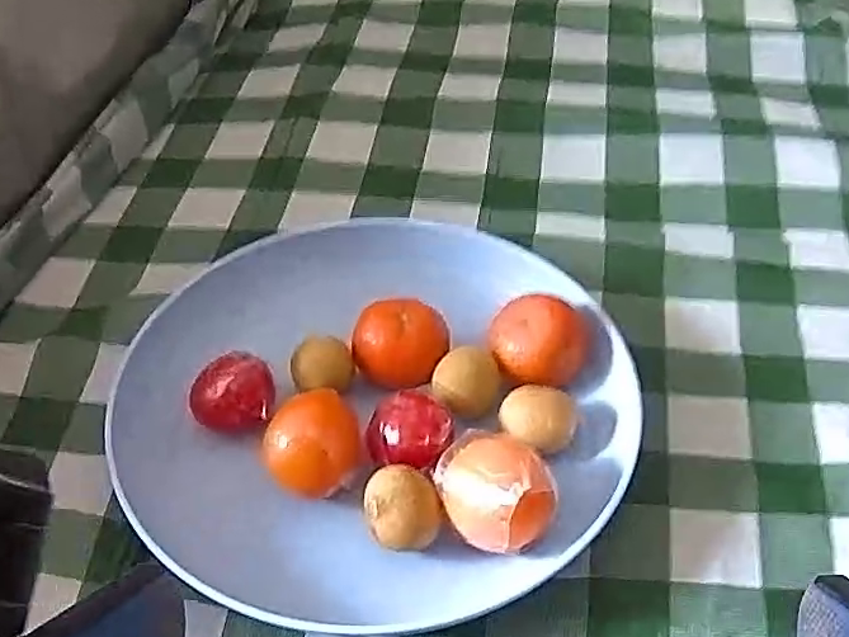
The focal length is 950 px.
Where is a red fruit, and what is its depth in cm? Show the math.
Pixel: (231, 394)
Opposite edges: (231, 352), (231, 432)
Size in the image = 432 - 352 = 80 px
Actual size ~ 3.0 cm
Distance = focal length * actual size / size in the image = 950 * 3.0 / 80 = 35.6 cm
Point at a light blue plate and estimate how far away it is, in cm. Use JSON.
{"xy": [287, 560], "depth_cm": 31.3}
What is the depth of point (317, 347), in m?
0.360
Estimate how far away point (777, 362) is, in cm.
39.3
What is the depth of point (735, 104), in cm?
51.7
